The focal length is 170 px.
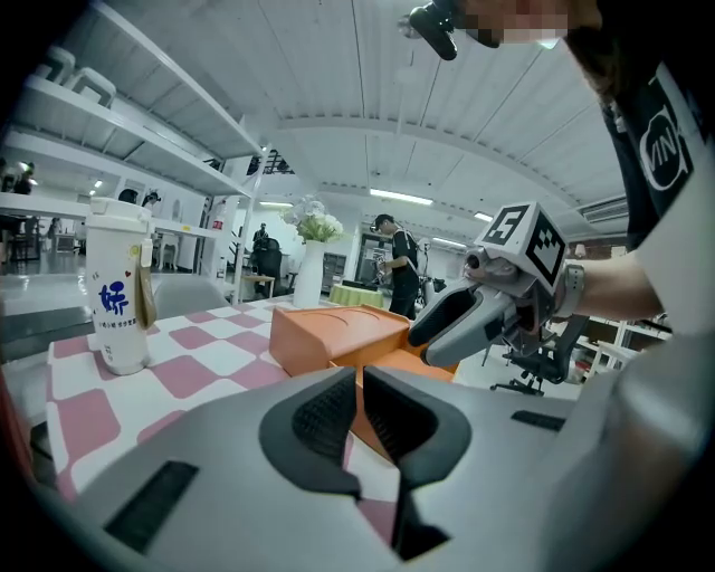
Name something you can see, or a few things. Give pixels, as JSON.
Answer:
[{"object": "black shirt", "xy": [661, 143]}]

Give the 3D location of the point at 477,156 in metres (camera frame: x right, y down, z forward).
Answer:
(1.557, -1.650, 1.586)

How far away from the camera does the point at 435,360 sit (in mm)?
139

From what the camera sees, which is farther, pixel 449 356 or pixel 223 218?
pixel 223 218

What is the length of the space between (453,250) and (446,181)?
2.477 meters

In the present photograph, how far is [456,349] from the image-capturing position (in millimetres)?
133

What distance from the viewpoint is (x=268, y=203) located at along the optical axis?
448.3 centimetres

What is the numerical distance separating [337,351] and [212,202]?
2.086m

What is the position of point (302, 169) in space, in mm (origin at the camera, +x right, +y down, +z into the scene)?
(-1081, -2301, 2894)

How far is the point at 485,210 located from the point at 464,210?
50.2 centimetres

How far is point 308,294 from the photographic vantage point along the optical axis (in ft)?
1.872

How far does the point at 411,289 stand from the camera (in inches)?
68.57

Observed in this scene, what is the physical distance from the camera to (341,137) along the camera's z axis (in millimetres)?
2119

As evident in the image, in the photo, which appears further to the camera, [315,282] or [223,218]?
[223,218]

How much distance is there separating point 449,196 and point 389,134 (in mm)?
2145

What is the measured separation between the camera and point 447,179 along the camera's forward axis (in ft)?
8.498

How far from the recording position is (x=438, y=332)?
205 millimetres

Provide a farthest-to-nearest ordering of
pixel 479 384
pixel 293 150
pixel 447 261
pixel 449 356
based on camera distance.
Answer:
1. pixel 447 261
2. pixel 293 150
3. pixel 479 384
4. pixel 449 356
